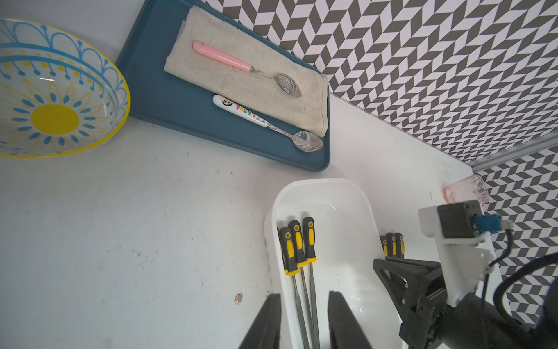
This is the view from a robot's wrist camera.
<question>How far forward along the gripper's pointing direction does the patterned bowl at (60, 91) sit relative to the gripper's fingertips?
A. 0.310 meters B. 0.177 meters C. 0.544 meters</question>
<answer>B.</answer>
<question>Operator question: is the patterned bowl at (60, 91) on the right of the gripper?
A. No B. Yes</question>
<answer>A.</answer>
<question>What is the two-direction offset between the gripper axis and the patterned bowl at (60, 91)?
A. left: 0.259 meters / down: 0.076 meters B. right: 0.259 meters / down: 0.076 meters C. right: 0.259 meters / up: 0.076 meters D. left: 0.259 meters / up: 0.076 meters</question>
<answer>D.</answer>
